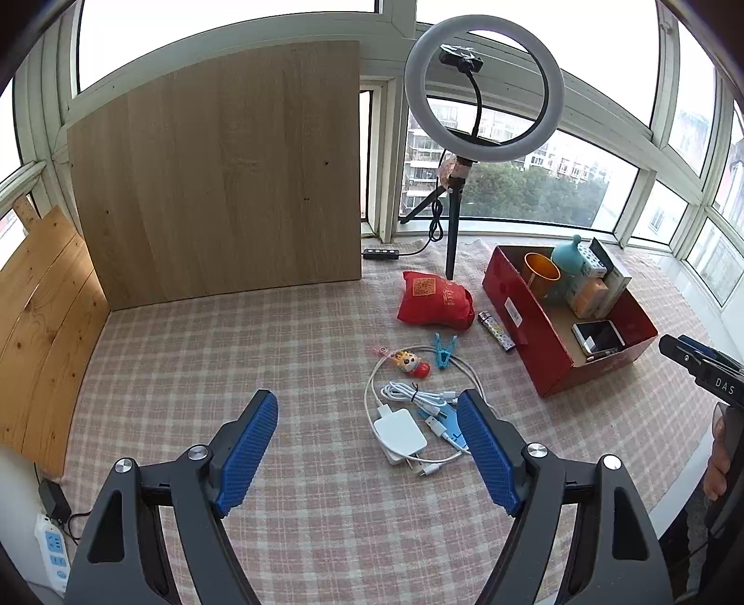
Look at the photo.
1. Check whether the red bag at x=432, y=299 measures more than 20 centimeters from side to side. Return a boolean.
false
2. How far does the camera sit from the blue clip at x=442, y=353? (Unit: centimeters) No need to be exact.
39 centimeters
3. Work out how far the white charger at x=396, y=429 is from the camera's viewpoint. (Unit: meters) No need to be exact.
0.31 meters
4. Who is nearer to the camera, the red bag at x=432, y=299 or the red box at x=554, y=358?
the red box
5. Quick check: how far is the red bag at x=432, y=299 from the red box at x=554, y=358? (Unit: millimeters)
201 millimeters
